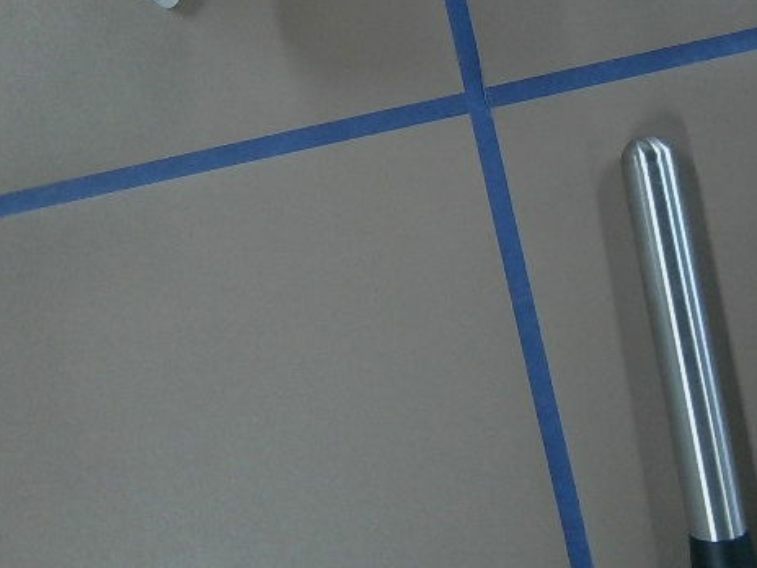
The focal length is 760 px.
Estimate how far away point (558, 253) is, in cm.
34.7
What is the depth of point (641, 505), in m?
0.344
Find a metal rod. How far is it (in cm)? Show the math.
Pixel: (707, 474)
Endpoints: (656, 347), (708, 338)
Apparent span = √((708 − 656)² + (347 − 338)²) = 53 px
Real span ≈ 2.2 cm
Distance from the camera = focal length × real span / apparent span = 760 × 2.2 / 53 = 31.5 cm
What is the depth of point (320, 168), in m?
0.347
